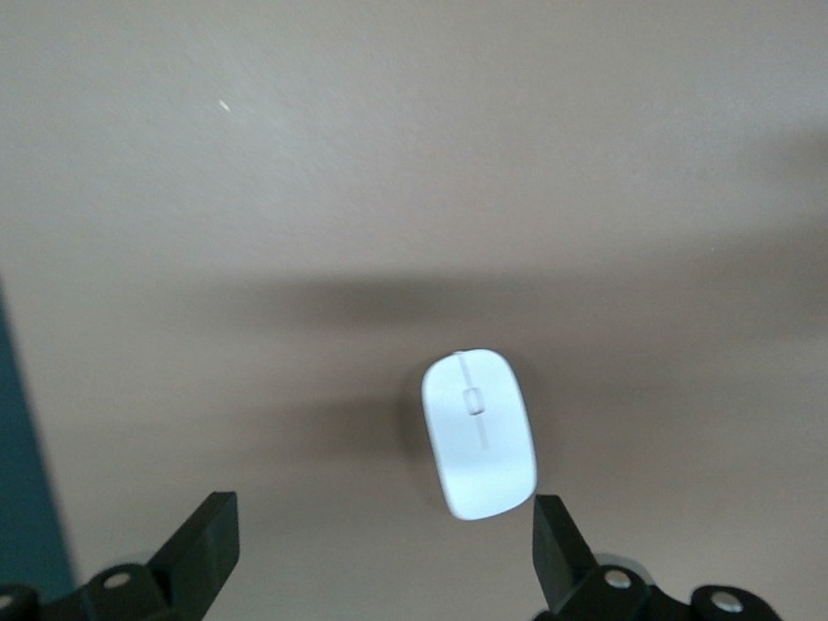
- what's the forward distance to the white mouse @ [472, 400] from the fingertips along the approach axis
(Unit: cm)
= 13.2
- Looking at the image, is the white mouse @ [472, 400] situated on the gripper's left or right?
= right
